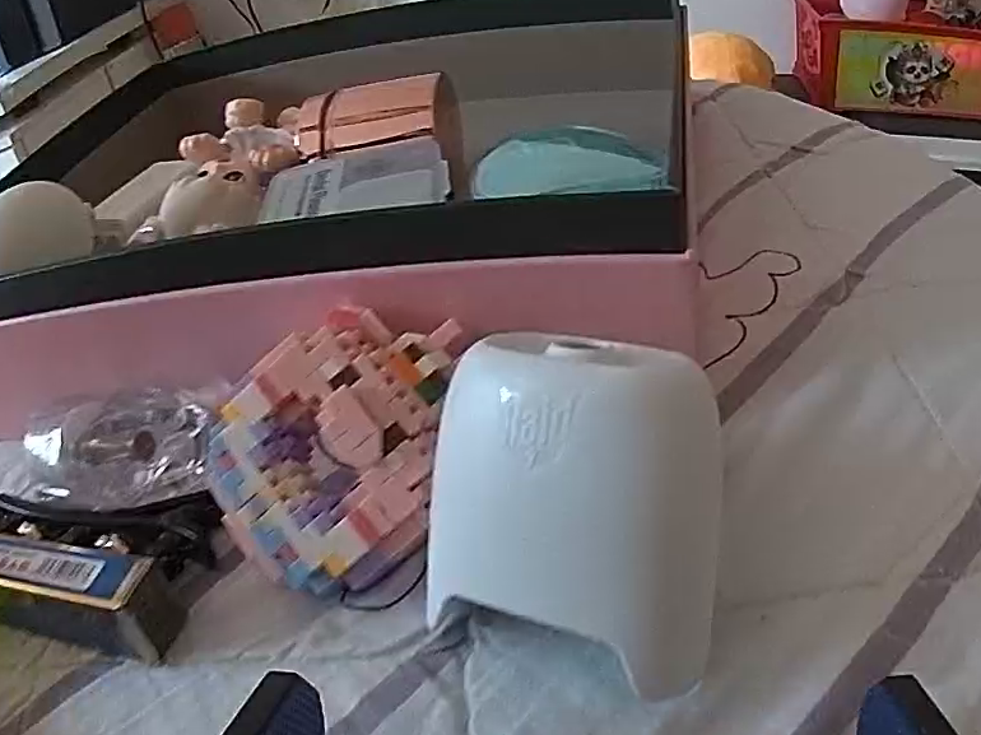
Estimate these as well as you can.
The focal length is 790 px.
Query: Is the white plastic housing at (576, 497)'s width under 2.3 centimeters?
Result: No.
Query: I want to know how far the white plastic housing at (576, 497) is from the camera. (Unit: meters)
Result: Around 0.12 meters.
